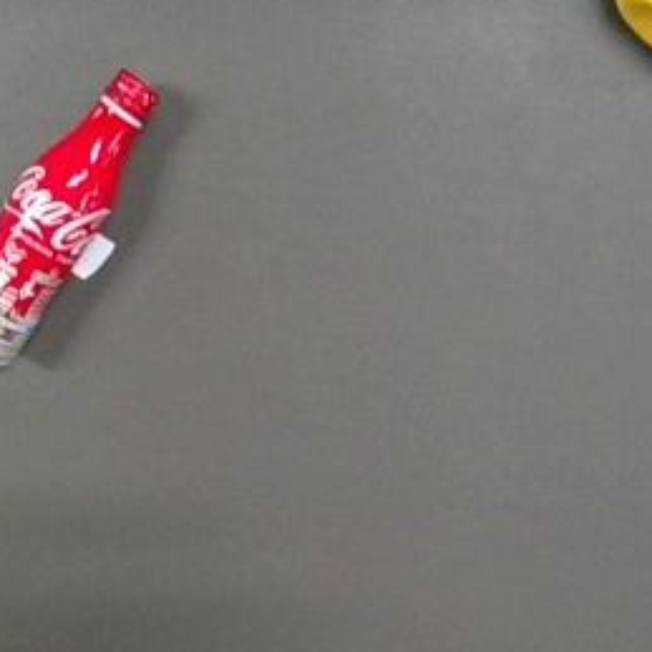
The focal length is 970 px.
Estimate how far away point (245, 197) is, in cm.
59.1
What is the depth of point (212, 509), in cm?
63.2
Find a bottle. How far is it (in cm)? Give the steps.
Location: (44, 227)
Edges: (13, 191), (108, 253)
Size in the image = √((108 - 13)² + (253 - 191)²) = 113 px
Physical size ≈ 6.8 cm
Depth = focal length · physical size / size in the image = 970 · 6.8 / 113 = 58.4 cm
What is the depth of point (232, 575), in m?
0.641
